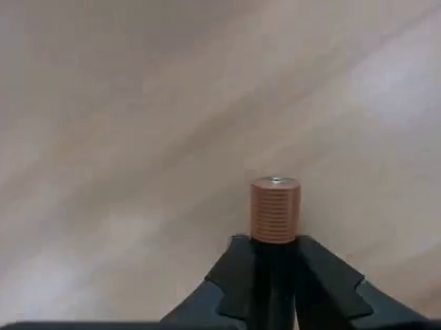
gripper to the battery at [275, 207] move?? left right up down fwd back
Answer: 0.1 inches to the left, 0.7 inches up and 0.3 inches back
